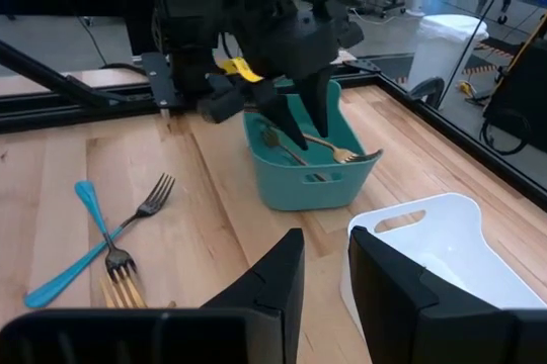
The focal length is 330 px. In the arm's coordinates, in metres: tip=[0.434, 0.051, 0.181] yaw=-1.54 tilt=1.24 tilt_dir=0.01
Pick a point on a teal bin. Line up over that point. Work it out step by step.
Teal bin: pixel (306, 173)
Spot straight below the gripper: below the picture
Gap right in the picture ≈ 0.006 m
Gap up in the picture ≈ 0.191 m
Picture right, in the arm's axes = (cos(yaw), sin(yaw)) = (cos(-1.54), sin(-1.54)) = (0.031, -1.000)
Picture up, in the arm's axes = (-sin(yaw), cos(yaw)) = (1.000, 0.031)
Move = gap right · picture right + gap up · picture up = 0.006 · (0.031, -1.000) + 0.191 · (1.000, 0.031) = (0.191, 0.000) m
Goal = tip + move = (0.434, 0.051) + (0.191, 0.000) = (0.625, 0.051) m
Length of the move = √(0.191² + 0.000²) = 0.191 m
Lined up already (within 0.02 m)? 0.191 ≥ 0.02, so no
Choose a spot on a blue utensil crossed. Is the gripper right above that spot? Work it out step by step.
Blue utensil crossed: pixel (76, 269)
Spot straight below the gripper: below the picture
Gap right in the picture ≈ -0.200 m
Gap up in the picture ≈ 0.106 m
Picture right, in the arm's axes = (cos(yaw), sin(yaw)) = (cos(-1.54), sin(-1.54)) = (0.031, -1.000)
Picture up, in the arm's axes = (-sin(yaw), cos(yaw)) = (1.000, 0.031)
Move = gap right · picture right + gap up · picture up = -0.200 · (0.031, -1.000) + 0.106 · (1.000, 0.031) = (0.100, 0.203) m
Goal = tip + move = (0.434, 0.051) + (0.100, 0.203) = (0.534, 0.254) m
Length of the move = √(0.100² + 0.203²) = 0.226 m
Lined up (within 0.02 m)? 0.226 ≥ 0.02, so no
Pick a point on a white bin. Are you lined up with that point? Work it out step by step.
White bin: pixel (434, 252)
Spot straight below the gripper: below the picture
Gap right in the picture ≈ 0.149 m
Gap up in the picture ≈ 0.150 m
Picture right, in the arm's axes = (cos(yaw), sin(yaw)) = (cos(-1.54), sin(-1.54)) = (0.031, -1.000)
Picture up, in the arm's axes = (-sin(yaw), cos(yaw)) = (1.000, 0.031)
Move = gap right · picture right + gap up · picture up = 0.149 · (0.031, -1.000) + 0.150 · (1.000, 0.031) = (0.155, -0.144) m
Goal = tip + move = (0.434, 0.051) + (0.155, -0.144) = (0.589, -0.093) m
Length of the move = √(0.155² + (-0.144)²) = 0.212 m
Lined up (within 0.02 m)? 0.212 ≥ 0.02, so no
